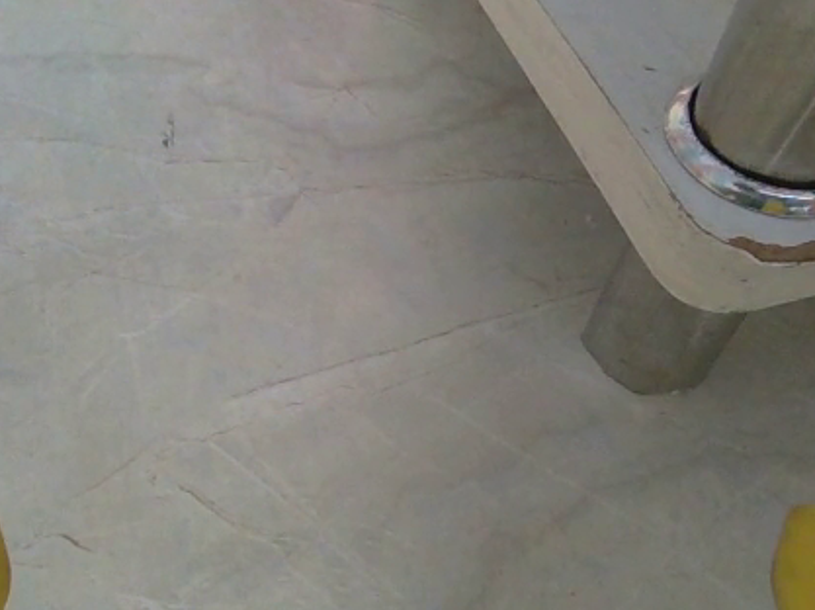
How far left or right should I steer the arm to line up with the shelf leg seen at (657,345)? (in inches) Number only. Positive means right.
2.1

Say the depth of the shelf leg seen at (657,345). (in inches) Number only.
5.9

